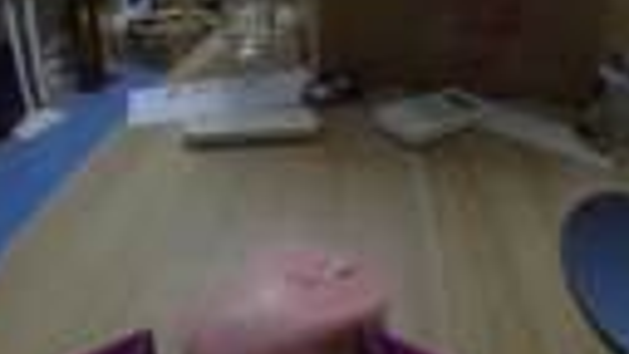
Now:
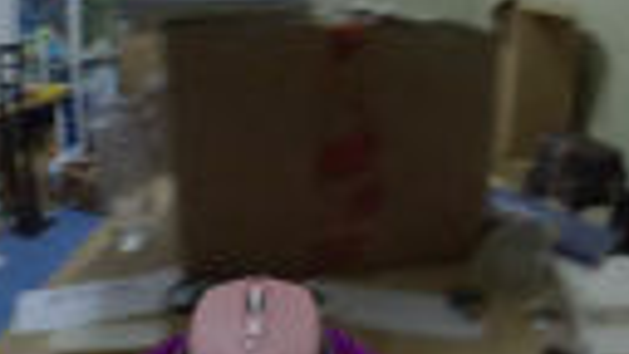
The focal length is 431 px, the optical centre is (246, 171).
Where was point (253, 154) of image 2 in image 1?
out of view
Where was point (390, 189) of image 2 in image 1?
[528, 12]
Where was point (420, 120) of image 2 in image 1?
out of view
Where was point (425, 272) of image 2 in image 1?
[549, 107]
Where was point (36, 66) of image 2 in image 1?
out of view
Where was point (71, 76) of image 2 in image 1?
out of view
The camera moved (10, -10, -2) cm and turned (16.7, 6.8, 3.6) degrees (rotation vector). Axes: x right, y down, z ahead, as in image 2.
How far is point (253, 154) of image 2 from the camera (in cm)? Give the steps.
Match in image 1: out of view, so can't triangulate
Depth by eye ≈ 48.2 cm
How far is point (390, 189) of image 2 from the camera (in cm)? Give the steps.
Match in image 1: (528, 12)
Lens distortion: too large to triangulate
Depth by eye ≈ 49.9 cm
